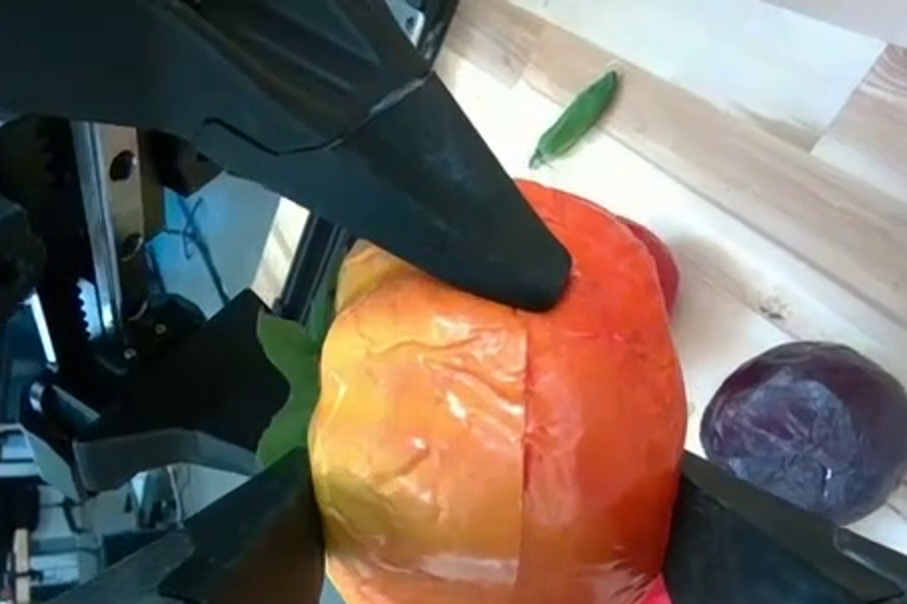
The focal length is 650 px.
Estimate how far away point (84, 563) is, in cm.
337.9
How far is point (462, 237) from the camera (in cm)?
8.5
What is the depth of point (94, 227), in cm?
13.3
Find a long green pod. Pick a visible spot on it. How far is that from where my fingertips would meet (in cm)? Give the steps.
Where the fingertips would meet: at (490, 480), depth: about 11.0 cm
Long green pod: at (590, 107), depth: about 34.5 cm
Ahead = object depth - fingertip depth = 34.5 - 11.0 = 23.5 cm
Right of the fingertips: about 7.6 cm
Down from the fingertips: about -15.8 cm
Straight-line distance = sqrt(ahead^2 + right^2 + down^2) = sqrt(23.5^2 + 7.6^2 + (-15.8)^2) = 29.3 cm
